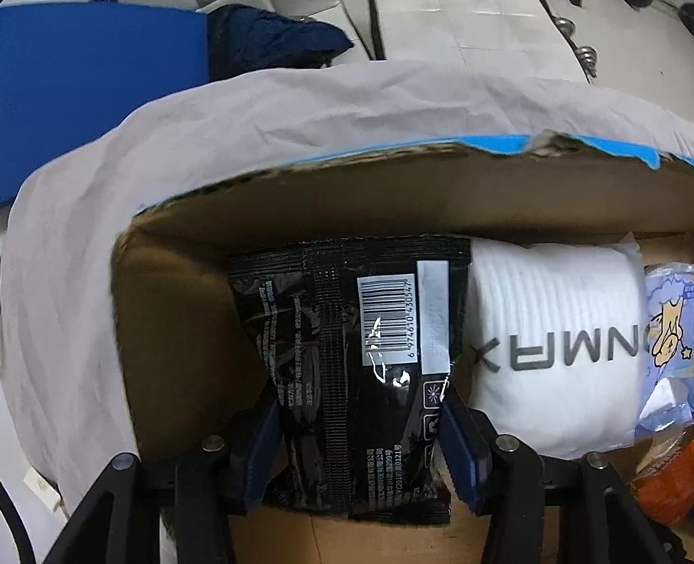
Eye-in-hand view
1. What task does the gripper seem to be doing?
It seems to be picking up or placing a packet in a box.
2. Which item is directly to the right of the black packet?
A white pack with dark lettering
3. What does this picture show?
A two-fingered gripper reaches into an open cardboard box holding a black packet, a white wrapped pack and other packaged items.
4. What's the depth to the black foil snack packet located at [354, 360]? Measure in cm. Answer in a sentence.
It's 9.2 cm away.
